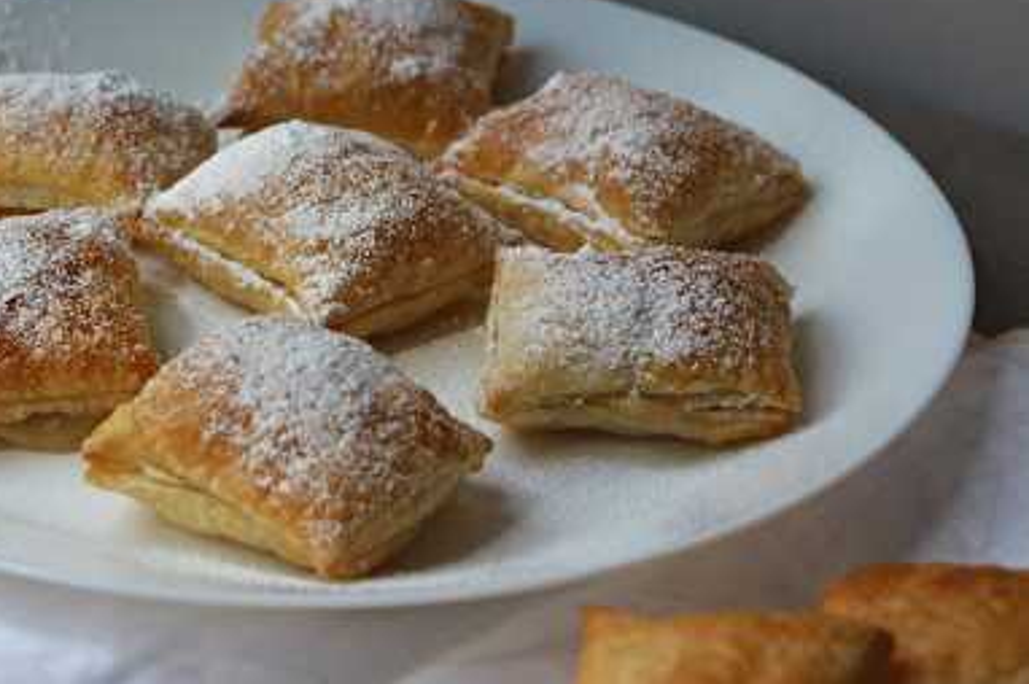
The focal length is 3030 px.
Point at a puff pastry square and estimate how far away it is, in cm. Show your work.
Location: (289, 448)
Opposite edges: (101, 426), (478, 464)
Size in pixels = √((478 − 101)² + (464 − 426)²) = 379 px
Physical size ≈ 7.3 cm
Distance from the camera = focal length × physical size / size in pixels = 3030 × 7.3 / 379 = 58.4 cm
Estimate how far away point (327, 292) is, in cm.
64.4
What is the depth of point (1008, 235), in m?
0.72
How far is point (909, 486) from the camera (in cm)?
61.5
